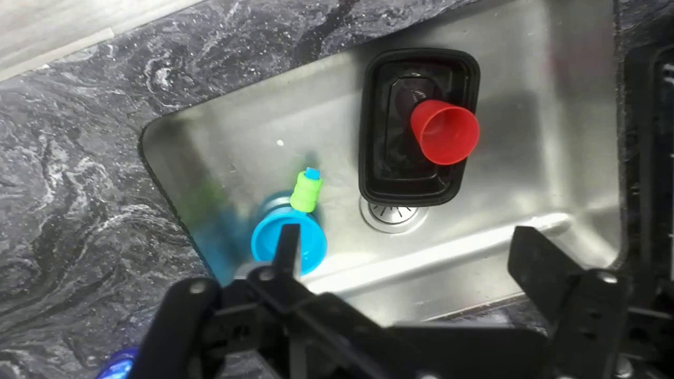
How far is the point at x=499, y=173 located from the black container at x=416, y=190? Roughly 0.143m.
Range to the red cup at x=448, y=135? Roughly 0.535m.
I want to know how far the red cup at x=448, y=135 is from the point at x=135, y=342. Roughly 0.540m.
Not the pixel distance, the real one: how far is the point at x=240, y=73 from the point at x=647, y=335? Roughly 0.373m.
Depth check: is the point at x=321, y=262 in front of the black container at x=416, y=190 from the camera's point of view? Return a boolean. False
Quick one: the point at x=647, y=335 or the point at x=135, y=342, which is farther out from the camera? The point at x=135, y=342.
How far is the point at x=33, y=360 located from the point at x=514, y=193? Roughly 0.783m.
